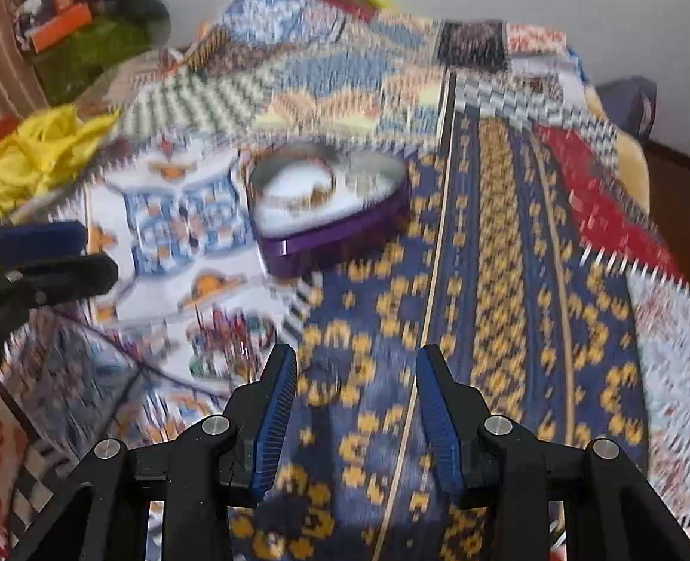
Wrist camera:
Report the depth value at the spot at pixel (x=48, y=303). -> Roughly 0.107 metres.
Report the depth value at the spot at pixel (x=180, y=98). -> Roughly 0.426 metres.
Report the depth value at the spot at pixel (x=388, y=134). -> Roughly 0.285 metres.
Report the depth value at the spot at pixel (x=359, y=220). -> Roughly 0.191 metres.
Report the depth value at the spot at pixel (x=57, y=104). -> Roughly 1.234 metres.
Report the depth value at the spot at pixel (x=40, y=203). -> Roughly 0.450 metres.
